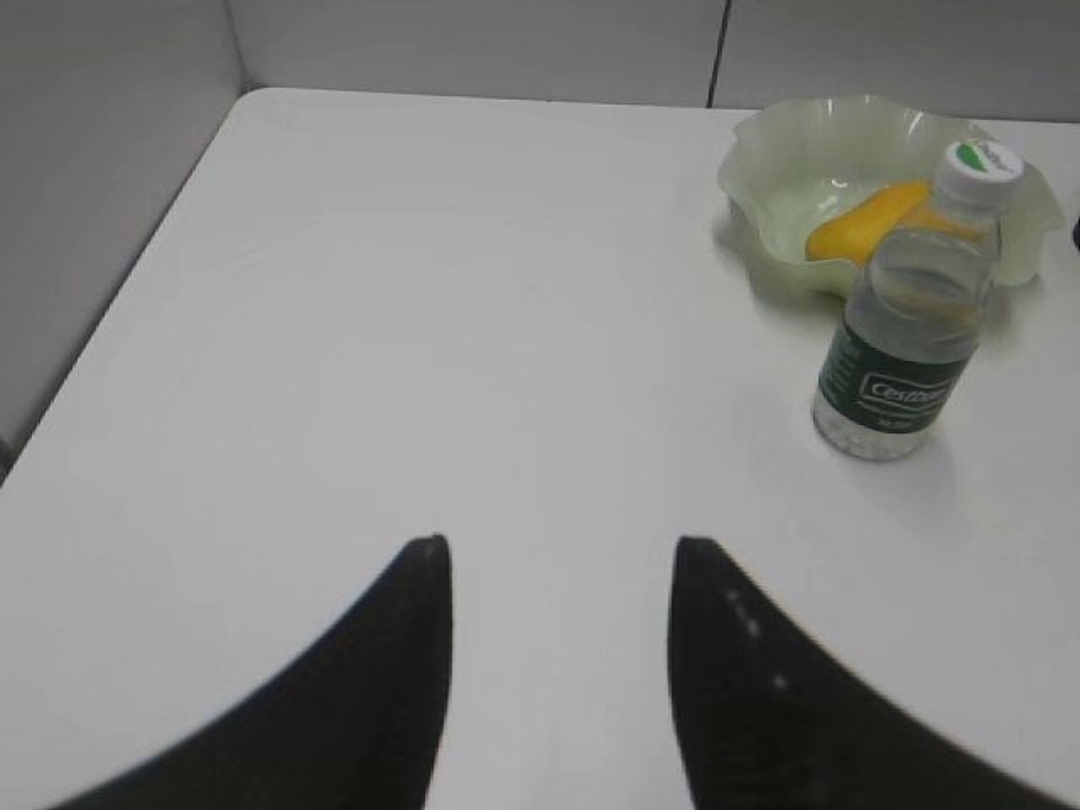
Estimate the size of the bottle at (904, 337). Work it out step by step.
True size: about 16.9 cm
Edge pixels: (847, 452), (1000, 146)
Size in pixels = sqrt((1000 - 847)^2 + (452 - 146)^2) = 342 px
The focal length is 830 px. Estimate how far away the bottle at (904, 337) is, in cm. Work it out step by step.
Depth = focal length * true size / size in pixels = 830 * 16.9 / 342 = 41.0 cm
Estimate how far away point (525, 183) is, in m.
0.62
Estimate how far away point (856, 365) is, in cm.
41.0
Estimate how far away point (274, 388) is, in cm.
47.0
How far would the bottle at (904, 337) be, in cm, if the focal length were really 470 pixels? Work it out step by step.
Depth = focal length * true size / size in pixels = 470 * 16.9 / 342 = 23.2 cm
